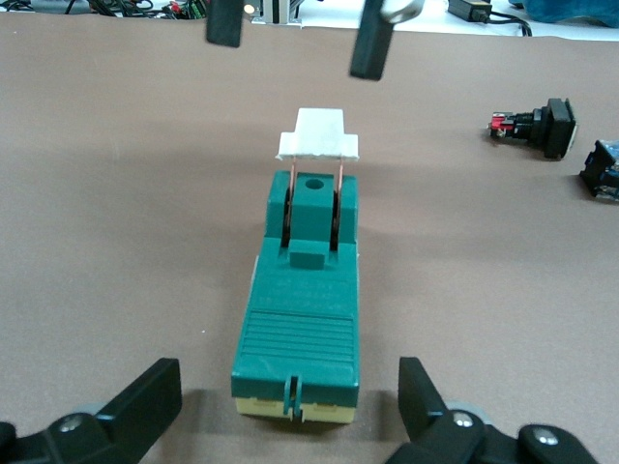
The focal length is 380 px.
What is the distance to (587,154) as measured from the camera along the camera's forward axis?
1.037ft

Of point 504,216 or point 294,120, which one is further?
point 294,120

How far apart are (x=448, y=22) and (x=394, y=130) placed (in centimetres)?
56.4

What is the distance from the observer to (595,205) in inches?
10.20

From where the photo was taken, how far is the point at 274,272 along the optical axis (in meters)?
0.157

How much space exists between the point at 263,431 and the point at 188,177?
0.599 ft

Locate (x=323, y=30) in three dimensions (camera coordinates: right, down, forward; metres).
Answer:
(0.018, -0.331, 0.599)

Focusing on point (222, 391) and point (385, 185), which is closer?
point (222, 391)

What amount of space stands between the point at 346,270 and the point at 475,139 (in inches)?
9.24

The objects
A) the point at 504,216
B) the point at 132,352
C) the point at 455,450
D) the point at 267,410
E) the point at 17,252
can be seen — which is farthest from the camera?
the point at 504,216

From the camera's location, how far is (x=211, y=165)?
0.275 m

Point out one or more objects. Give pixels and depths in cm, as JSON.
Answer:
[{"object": "load switch", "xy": [302, 314], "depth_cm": 14.1}]

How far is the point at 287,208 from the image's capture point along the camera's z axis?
0.174 m

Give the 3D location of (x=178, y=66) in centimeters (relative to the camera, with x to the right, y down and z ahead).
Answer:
(-15.8, -20.1, 43.9)

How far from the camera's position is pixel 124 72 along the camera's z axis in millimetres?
417

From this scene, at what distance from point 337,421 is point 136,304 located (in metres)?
0.107

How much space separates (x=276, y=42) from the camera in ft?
1.748

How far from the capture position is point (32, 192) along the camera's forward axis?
0.240 m
